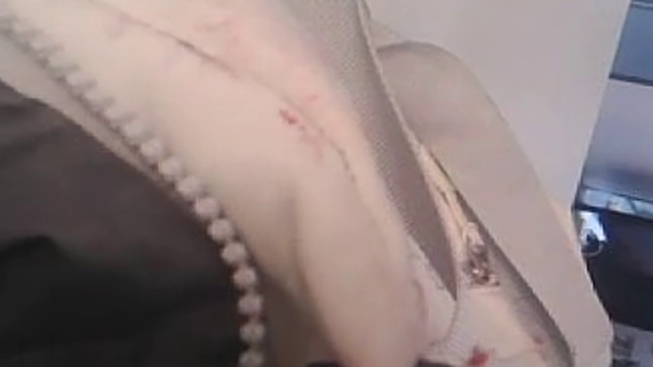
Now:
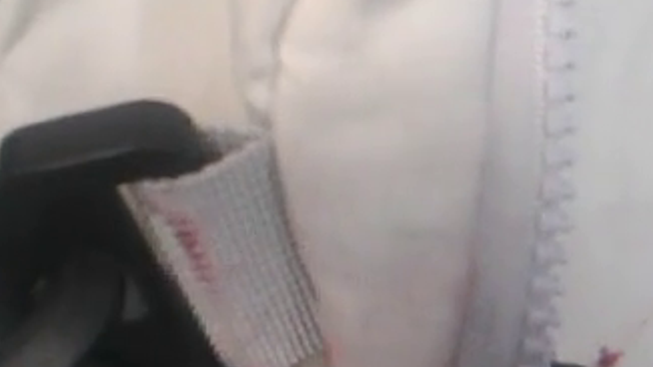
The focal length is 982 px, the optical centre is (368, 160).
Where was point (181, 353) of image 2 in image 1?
moved
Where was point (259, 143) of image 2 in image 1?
moved
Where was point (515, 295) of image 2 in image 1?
moved
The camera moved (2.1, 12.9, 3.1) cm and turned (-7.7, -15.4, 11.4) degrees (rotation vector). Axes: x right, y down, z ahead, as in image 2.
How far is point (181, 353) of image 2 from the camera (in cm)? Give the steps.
Match in image 1: it moved, so can't triangulate
Estimated depth ≈ 10.0 cm
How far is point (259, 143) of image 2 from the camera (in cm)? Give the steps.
Match in image 1: it moved, so can't triangulate
Estimated depth ≈ 9.1 cm
